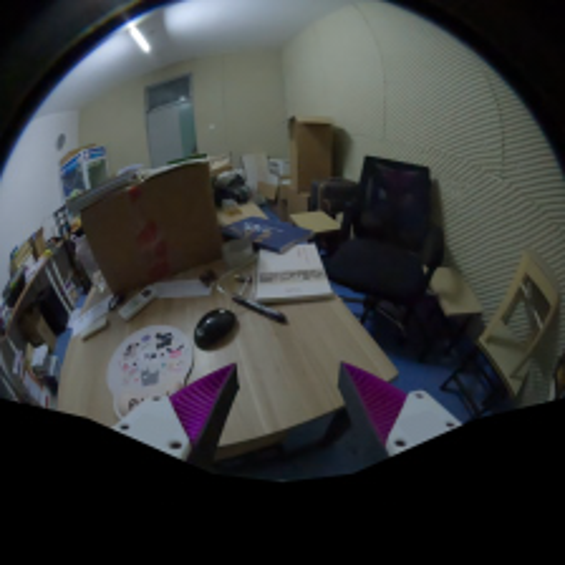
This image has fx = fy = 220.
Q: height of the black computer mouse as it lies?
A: It's 0.031 metres tall.
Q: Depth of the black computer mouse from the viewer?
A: Approximately 0.423 metres.
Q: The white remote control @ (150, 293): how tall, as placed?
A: I'd say 0.018 metres.
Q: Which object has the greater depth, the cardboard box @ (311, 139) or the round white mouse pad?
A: The cardboard box, it's more distant.
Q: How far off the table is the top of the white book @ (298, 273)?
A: It reaches 0.016 metres.
